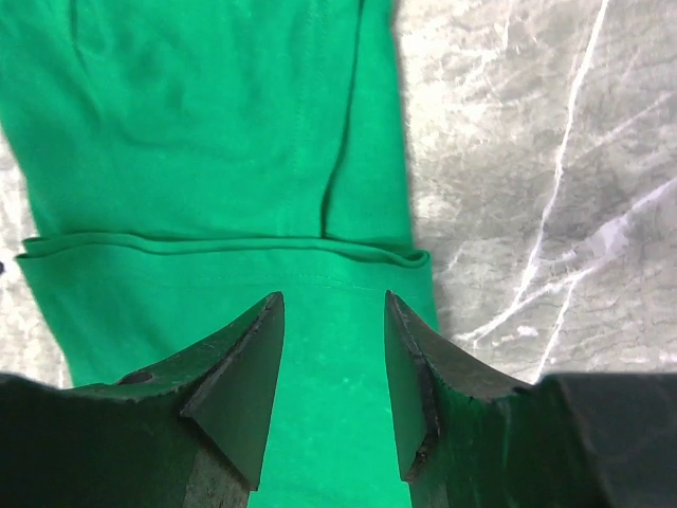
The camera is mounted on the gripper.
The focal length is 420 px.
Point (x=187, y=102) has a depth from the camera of 20.6cm.
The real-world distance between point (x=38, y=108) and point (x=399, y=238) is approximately 21.7cm.
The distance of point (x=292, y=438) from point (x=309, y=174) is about 15.2cm.
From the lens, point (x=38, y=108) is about 23.4cm away.
